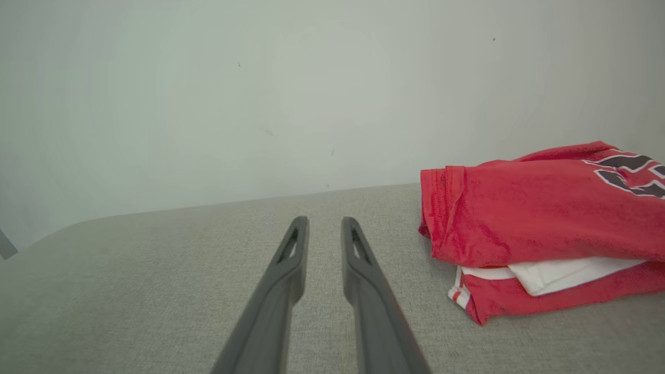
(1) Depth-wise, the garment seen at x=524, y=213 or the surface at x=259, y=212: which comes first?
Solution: Should be the garment seen at x=524, y=213.
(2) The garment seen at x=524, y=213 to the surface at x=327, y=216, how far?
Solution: Straight line: 226 mm.
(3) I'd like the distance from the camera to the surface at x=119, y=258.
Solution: 379 mm from the camera.
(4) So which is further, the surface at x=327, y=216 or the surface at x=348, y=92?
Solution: The surface at x=348, y=92 is more distant.
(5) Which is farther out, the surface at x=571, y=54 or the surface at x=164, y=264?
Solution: Farther: the surface at x=571, y=54
